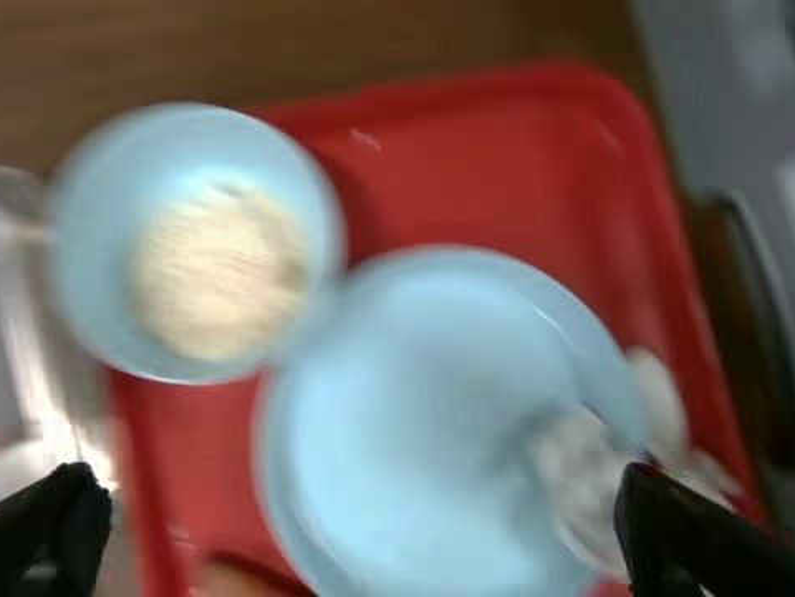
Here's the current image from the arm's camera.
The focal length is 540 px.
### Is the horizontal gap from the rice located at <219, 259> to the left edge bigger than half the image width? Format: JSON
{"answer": "no"}

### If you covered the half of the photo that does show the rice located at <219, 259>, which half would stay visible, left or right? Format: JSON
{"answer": "right"}

